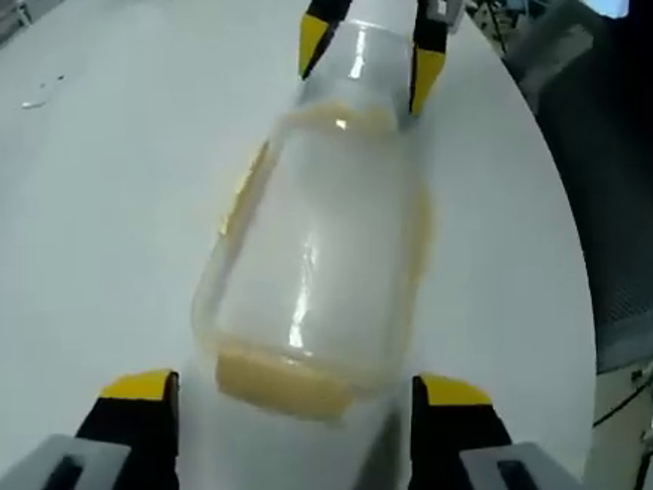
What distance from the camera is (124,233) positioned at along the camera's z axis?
6.71 inches

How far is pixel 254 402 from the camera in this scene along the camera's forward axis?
0.448ft

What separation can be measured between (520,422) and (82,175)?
0.349m

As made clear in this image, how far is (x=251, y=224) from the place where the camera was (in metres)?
0.183

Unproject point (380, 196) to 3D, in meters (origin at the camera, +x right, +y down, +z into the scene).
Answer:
(0.035, -0.031, 0.203)

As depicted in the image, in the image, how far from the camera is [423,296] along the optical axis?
17.3 centimetres

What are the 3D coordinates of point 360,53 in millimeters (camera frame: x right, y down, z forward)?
(42, -208, 297)

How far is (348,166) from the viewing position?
0.212 m

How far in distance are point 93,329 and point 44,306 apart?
0.048 m

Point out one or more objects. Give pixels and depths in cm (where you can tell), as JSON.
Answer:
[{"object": "clear plastic container", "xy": [316, 256]}, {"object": "white round table", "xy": [48, 203], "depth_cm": 17.3}, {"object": "yellow latch", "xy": [272, 383], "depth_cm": 13.9}]

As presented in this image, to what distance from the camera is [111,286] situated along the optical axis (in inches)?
6.05

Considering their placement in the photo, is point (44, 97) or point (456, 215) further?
point (44, 97)

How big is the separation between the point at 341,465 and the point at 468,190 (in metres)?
0.196

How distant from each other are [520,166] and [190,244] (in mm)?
273

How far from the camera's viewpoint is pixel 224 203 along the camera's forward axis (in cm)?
18.8

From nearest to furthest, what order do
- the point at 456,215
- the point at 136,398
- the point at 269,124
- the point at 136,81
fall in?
1. the point at 136,398
2. the point at 456,215
3. the point at 269,124
4. the point at 136,81

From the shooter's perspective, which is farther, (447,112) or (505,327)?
(447,112)

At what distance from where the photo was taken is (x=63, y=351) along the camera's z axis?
0.425 ft
